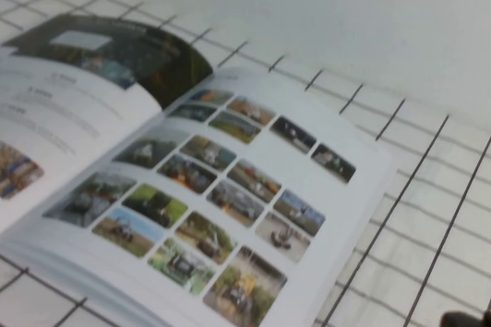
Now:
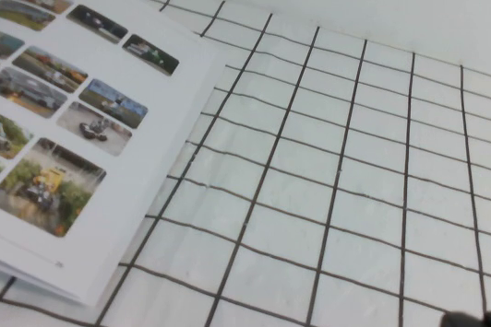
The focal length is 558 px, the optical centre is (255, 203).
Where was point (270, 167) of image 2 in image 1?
[427, 285]
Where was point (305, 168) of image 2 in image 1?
[461, 289]
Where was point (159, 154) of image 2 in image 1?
[330, 262]
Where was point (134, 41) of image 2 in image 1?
[320, 150]
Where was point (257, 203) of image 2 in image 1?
[410, 321]
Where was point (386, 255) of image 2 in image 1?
out of view
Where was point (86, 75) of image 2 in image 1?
[280, 186]
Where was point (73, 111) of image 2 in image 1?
[267, 221]
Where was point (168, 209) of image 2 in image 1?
[333, 316]
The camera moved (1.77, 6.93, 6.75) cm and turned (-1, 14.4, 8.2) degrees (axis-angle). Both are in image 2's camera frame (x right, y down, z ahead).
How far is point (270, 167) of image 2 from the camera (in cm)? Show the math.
Same point in image 1: (427, 285)
Lens distortion: small
Without the rotation = (427, 285) rotated by (1, -14.4, -8.2) degrees = (291, 257)
Disparity in y = 257 - 167 = 90 px
Pixels from centre = 257 - 203 = 54 px
Depth = (focal length · move down - pixels from centre · move ahead) / disparity = (558 · 6.93 - 54 · 6.75) / 90 = (3866.94 - 364.5) / 90 = 3502.44 / 90 = 38.9 cm
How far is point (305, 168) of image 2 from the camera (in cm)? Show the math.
Same point in image 1: (461, 289)
Lens distortion: small
Without the rotation = (461, 289) rotated by (1, -14.4, -8.2) degrees = (321, 256)
Disparity in y = 256 - 168 = 88 px
Pixels from centre = 256 - 203 = 53 px
Depth = (focal length · move down - pixels from centre · move ahead) / disparity = (558 · 6.93 - 53 · 6.75) / 88 = (3866.94 - 357.75) / 88 = 3509.19 / 88 = 39.9 cm
